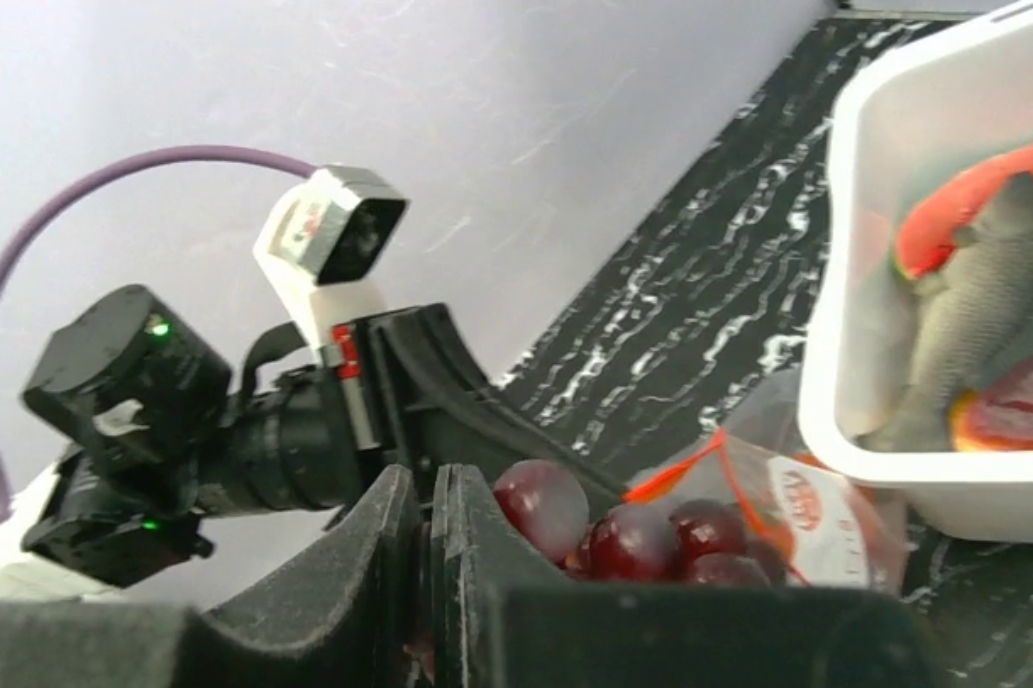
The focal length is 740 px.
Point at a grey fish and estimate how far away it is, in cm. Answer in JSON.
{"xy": [996, 317], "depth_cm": 40.4}
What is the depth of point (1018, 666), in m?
0.40
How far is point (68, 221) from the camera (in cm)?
63.3
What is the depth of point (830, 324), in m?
0.41
